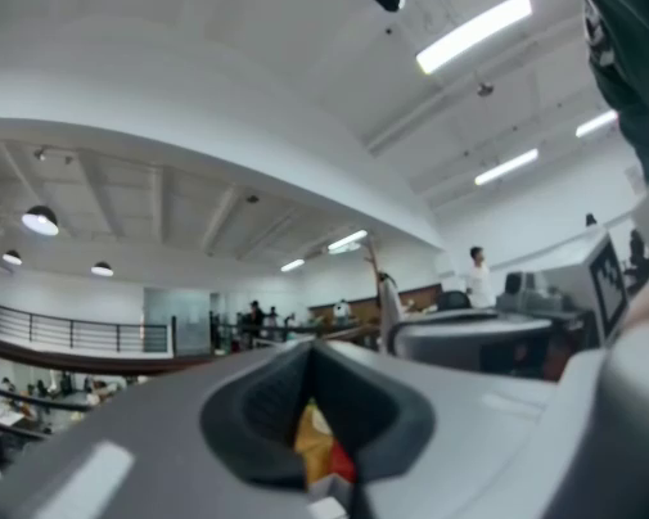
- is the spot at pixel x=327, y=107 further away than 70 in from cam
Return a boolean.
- True
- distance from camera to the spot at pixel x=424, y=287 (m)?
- 5.139 m.
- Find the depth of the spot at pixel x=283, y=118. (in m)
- 1.709 m.
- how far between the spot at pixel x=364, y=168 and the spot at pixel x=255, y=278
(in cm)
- 528.5 cm.
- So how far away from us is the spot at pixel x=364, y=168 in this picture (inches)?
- 102.5 in.
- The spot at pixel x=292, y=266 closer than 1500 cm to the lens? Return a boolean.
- True
